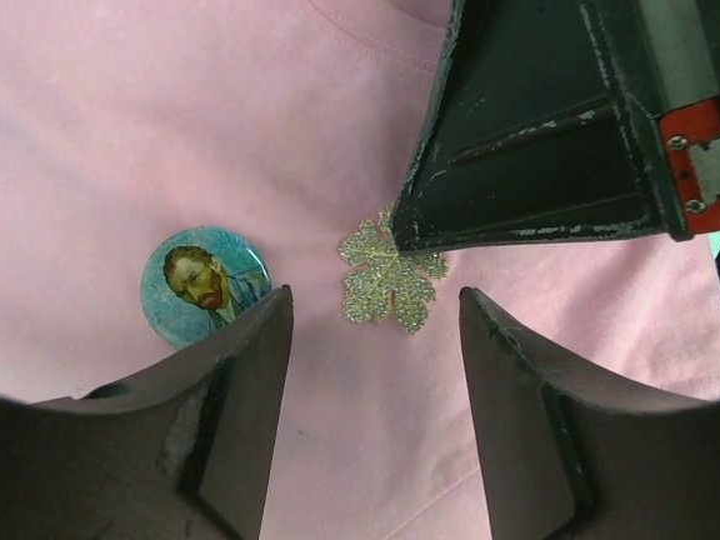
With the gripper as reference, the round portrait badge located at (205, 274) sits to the left.
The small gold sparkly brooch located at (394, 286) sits 1.8 centimetres from the gripper's fingertips.
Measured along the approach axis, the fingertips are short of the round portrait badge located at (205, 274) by 1.4 centimetres.
